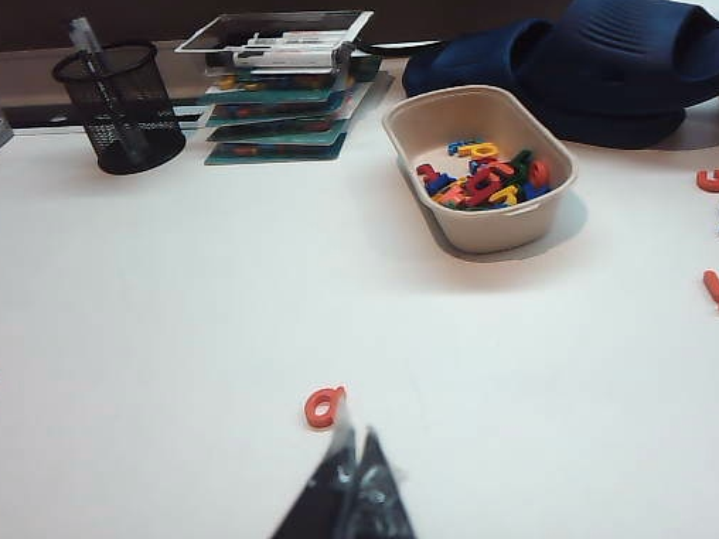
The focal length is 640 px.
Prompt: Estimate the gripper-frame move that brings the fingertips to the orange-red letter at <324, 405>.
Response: left: 1.8 inches; down: 8.1 inches; forward: 7.3 inches

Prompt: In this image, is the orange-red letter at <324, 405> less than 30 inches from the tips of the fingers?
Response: yes

